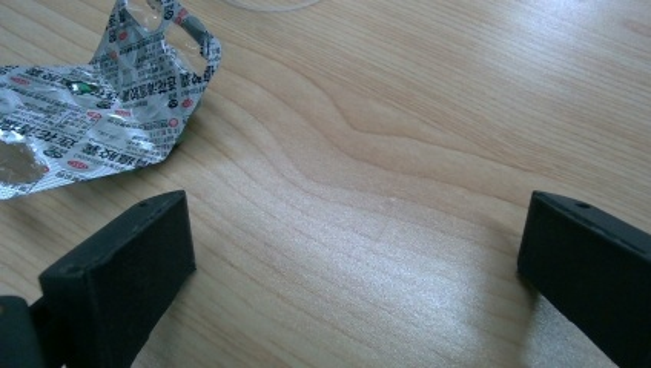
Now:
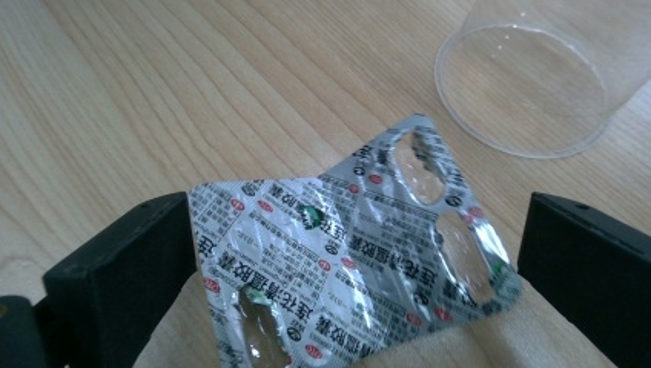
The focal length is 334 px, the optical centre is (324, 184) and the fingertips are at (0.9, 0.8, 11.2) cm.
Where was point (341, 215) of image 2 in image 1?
[111, 82]
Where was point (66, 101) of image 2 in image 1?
out of view
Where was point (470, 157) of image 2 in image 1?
[237, 21]
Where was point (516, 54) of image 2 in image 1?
out of view
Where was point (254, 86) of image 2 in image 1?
[35, 14]
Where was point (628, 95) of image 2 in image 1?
out of view
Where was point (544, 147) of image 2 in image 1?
[297, 1]
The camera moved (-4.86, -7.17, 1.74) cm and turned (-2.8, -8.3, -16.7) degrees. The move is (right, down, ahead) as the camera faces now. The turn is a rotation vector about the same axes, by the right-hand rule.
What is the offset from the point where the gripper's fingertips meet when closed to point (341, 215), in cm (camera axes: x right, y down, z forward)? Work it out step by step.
Same point in image 1: (111, 82)
Lens distortion: small
Without the rotation = (111, 82) rotated by (2.8, 8.3, 16.7) degrees = (207, 24)
Shift in y = 24 - 215 = -191 px
Pixels from centre = 24 - 184 = -160 px
Depth = (focal length · move down - pixels from centre · move ahead) / shift = (334 · (-7.17) - (-160) · 1.74) / (-191) = (-2394.78 - (-278.4)) / (-191) = -2116.38 / (-191) = 11.1 cm
Right of the camera = (x - centre x) · depth / focal length = (341 - 324) · 11.1 / 334 = 0.6 cm
Down from the camera = (y - centre y) · depth / focal length = (215 - 184) · 11.1 / 334 = 1.0 cm
From the fingertips = (right, down, depth) - fingertips = (0.6, 1.0, 11.1) - (0.9, 0.8, 11.2) = (-0.3, 0.2, -0.1) cm
Between the fingers? yes
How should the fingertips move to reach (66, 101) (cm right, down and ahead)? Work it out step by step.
Same point in image 1: out of view, so can't triangulate
Estimated depth ≈ 13.7 cm
Right of the camera = (x - centre x) · depth / focal length = (66 - 324) · 13.7 / 334 = -10.6 cm
Down from the camera = (y - centre y) · depth / focal length = (101 - 184) · 13.7 / 334 = -3.4 cm
From the fingertips = (right, down, depth) - fingertips = (-10.6, -3.4, 13.7) - (0.9, 0.8, 11.2) = (-11.5, -4.2, 2.5) cm
Between the fingers? no
